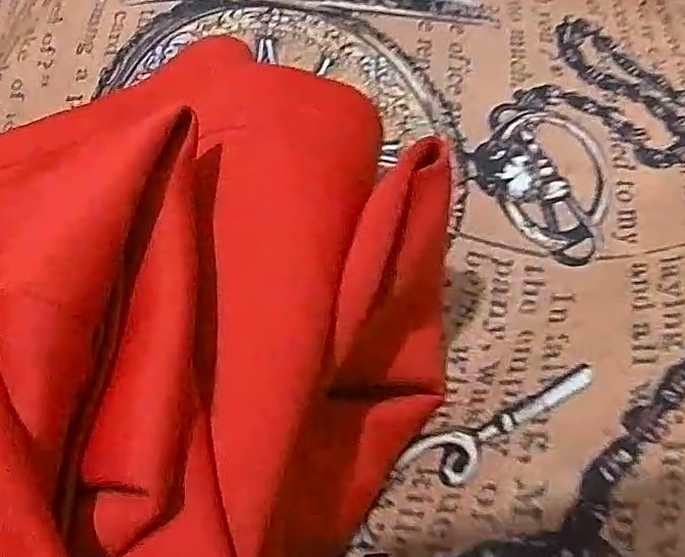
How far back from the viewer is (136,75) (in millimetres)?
203

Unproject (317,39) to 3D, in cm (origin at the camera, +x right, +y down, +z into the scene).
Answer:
(-0.3, -8.1, 20.5)

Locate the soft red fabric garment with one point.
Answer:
(0,447)

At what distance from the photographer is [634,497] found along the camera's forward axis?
106 mm

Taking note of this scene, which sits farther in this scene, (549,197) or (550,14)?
(550,14)

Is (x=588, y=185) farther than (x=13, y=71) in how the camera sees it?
No

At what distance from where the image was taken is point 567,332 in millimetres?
145

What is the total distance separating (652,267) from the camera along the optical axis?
146 millimetres

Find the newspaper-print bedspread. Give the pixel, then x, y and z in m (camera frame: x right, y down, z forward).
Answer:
[664, 304], at (0.077, 0.002, 0.135)

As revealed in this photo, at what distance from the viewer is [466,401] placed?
0.465ft

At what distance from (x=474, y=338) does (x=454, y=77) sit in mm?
94

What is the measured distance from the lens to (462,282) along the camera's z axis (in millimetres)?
165

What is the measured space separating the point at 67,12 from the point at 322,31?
10.3cm

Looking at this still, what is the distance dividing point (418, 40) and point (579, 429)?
0.463ft

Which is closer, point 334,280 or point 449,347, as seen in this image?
point 334,280

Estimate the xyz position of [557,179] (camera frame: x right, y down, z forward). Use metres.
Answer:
(0.065, -0.031, 0.180)

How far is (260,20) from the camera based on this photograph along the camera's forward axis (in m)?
0.21

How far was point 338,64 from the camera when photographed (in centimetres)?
20.1

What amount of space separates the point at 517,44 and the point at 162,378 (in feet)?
0.58
